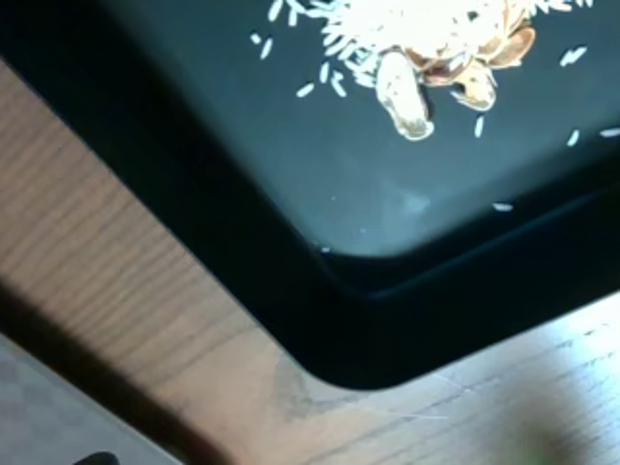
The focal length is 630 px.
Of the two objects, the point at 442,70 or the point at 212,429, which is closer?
the point at 442,70

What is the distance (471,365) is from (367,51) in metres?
0.134

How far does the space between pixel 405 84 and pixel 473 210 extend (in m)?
0.051

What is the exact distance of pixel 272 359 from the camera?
0.266 m

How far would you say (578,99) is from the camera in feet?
0.608

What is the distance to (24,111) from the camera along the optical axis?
0.725ft

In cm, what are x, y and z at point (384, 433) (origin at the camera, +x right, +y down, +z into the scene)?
(3.4, 9.2, 28.2)

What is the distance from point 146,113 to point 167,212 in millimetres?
31

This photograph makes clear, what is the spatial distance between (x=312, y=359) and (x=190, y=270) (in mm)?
65

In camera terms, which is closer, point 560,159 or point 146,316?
point 560,159

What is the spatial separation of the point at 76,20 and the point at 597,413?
0.799 feet

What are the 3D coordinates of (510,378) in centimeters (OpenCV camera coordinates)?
(8.4, 6.2, 25.3)

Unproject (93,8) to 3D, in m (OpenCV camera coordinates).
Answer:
(-0.059, -0.062, 0.194)

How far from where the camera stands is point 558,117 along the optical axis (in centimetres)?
18.9

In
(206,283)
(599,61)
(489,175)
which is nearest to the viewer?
(599,61)

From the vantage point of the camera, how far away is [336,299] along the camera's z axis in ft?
0.760

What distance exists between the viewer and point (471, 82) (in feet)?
0.612

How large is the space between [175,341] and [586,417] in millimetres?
180

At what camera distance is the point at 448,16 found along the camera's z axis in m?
0.173

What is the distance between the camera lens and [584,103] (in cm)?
18.6

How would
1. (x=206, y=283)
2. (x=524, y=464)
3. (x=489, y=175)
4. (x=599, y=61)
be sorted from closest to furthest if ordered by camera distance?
(x=599, y=61), (x=489, y=175), (x=206, y=283), (x=524, y=464)

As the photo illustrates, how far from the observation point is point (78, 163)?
229 millimetres

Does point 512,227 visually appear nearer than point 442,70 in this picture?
No
